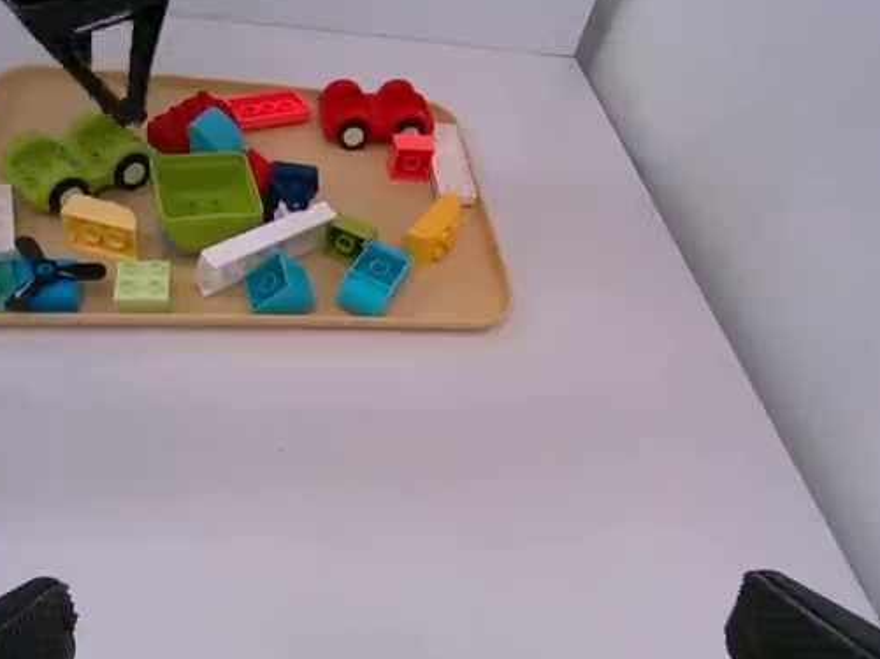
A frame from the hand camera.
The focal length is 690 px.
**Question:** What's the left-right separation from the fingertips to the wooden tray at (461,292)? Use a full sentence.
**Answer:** The side-to-side move that centers the gripper on the wooden tray at (461,292) is 4.0 centimetres right.

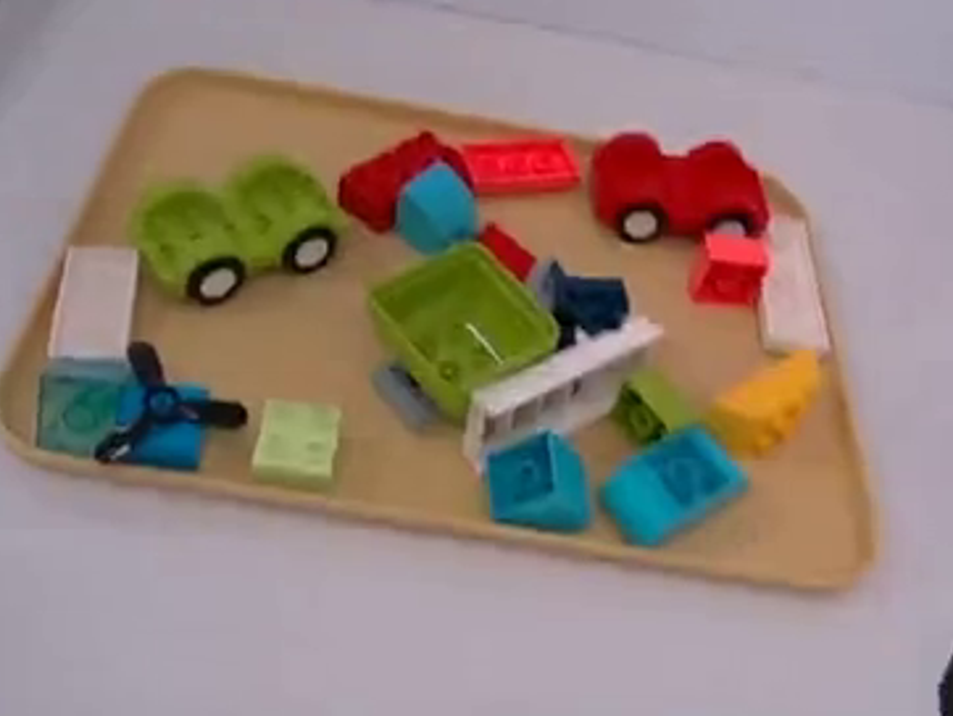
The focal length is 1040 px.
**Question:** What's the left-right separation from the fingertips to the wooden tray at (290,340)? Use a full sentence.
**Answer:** The side-to-side move that centers the gripper on the wooden tray at (290,340) is 7.8 centimetres left.

